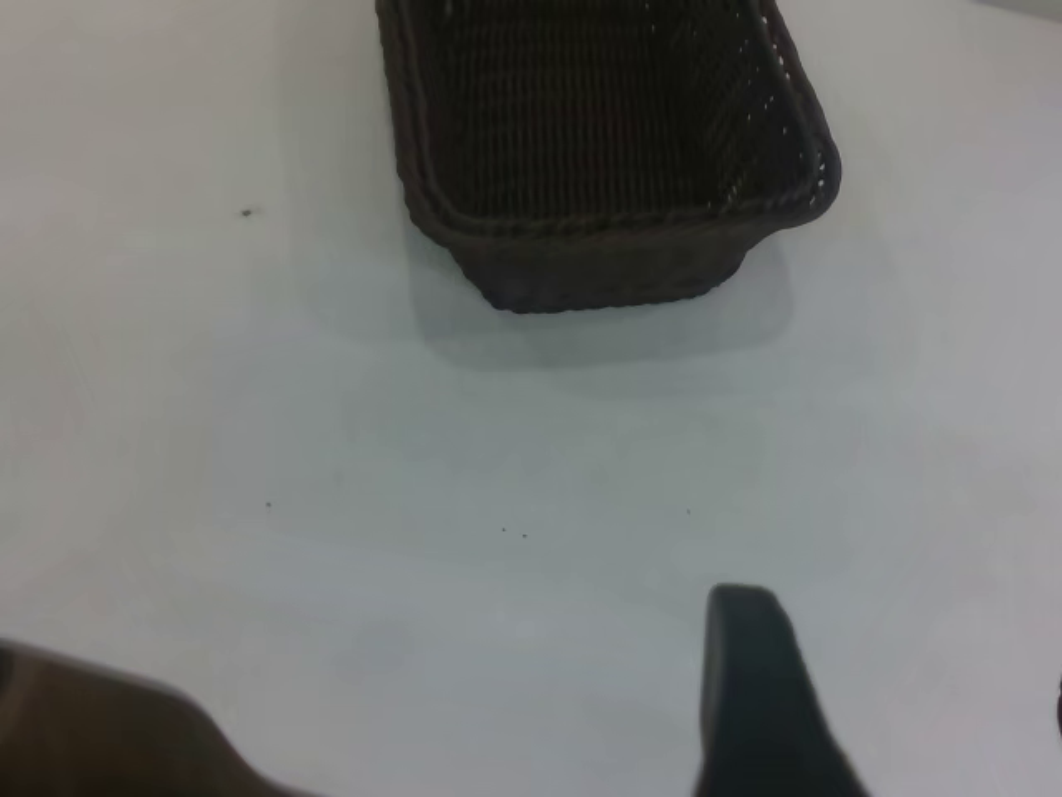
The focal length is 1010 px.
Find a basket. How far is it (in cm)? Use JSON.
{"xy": [598, 151], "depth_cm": 57.6}
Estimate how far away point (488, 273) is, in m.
0.47
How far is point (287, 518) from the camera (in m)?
0.46
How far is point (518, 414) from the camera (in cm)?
49.5
